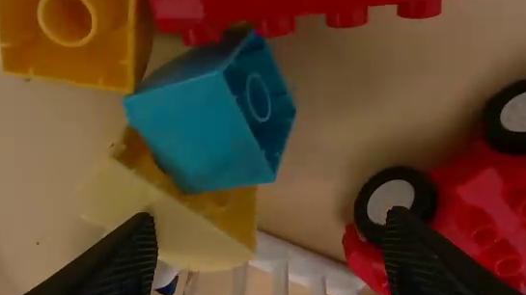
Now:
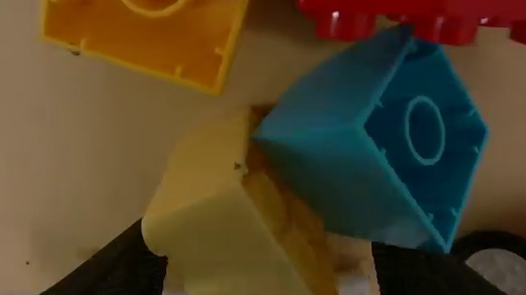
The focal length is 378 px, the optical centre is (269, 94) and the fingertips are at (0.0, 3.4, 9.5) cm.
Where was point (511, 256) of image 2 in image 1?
[399, 182]
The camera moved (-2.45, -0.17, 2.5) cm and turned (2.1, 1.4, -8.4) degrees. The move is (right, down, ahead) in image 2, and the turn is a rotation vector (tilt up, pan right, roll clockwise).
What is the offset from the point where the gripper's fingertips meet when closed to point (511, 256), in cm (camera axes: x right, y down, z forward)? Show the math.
Same point in image 1: (399, 182)
Lens distortion: small
Corrected for the turn = (399, 182) rotated by (-2.1, -1.4, 8.4) degrees = (375, 213)
Parallax in x = 375 − 511 = -136 px
Pixels from centre = 375 − 269 = 106 px
Depth = (focal length × move right − pixels from centre × move ahead) ÷ parallax = (378 × (-2.45) − 106 × 2.5) ÷ (-136) = (-926.1 − 265) ÷ (-136) = -1191.1 ÷ (-136) = 8.8 cm
Right of the camera = (x − centre x) × depth ÷ focal length = (511 − 269) × 8.8 ÷ 378 = 5.6 cm
Down from the camera = (y − centre y) × depth ÷ focal length = (256 − 94) × 8.8 ÷ 378 = 3.8 cm
Offset = (right, down, depth) − fingertips = (5.6, 3.8, 8.8) − (0.0, 3.4, 9.5) = (5.6, 0.4, -0.7) cm
Between the fingers? no
